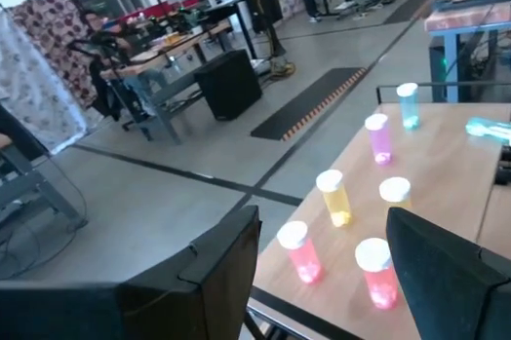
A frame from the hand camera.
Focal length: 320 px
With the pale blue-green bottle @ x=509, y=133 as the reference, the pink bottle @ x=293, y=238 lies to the left in the picture.
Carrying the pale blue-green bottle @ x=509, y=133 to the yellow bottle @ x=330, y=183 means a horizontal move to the left in the frame.
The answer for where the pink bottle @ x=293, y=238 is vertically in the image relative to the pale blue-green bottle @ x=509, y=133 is down.
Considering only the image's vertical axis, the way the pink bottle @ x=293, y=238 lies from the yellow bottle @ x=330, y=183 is down.
